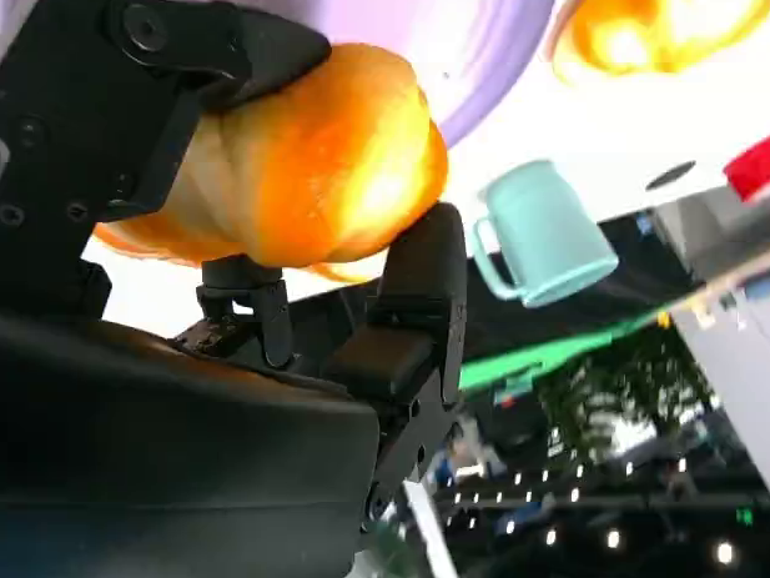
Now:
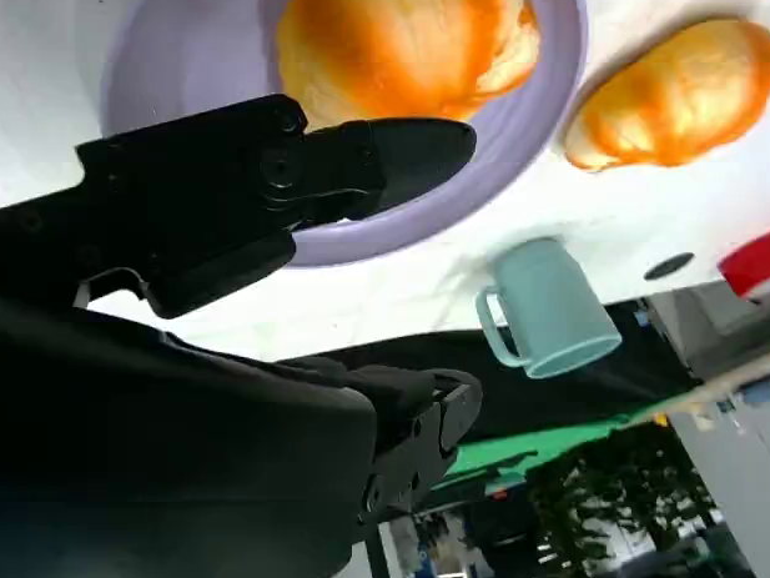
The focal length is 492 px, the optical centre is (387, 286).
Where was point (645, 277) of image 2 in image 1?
[647, 188]
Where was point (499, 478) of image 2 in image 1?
[507, 388]
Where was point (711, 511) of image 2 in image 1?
[711, 397]
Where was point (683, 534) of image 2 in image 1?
[683, 420]
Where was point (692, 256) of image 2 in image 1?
[693, 164]
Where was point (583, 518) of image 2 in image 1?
[589, 414]
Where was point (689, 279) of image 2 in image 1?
[693, 185]
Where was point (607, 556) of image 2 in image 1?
[612, 445]
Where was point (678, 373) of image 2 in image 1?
[680, 277]
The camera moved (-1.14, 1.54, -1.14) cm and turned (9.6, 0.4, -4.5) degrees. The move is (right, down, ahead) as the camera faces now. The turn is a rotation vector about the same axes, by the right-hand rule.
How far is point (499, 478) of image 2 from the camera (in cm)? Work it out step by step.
Match in image 1: (507, 388)
Lens distortion: small
Without the rotation = (507, 388) rotated by (-9.6, -0.4, 4.5) degrees = (497, 487)
Parallax in y = 487 - 478 = 9 px, too small to triangulate
Estimated depth ≈ 134.4 cm
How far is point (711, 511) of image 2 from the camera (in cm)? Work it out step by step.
Match in image 1: (711, 397)
Lens distortion: small
Without the rotation = (711, 397) rotated by (-9.6, -0.4, 4.5) degrees = (711, 514)
Parallax in y = 514 - 511 = 3 px, too small to triangulate
Estimated depth ≈ 344.2 cm
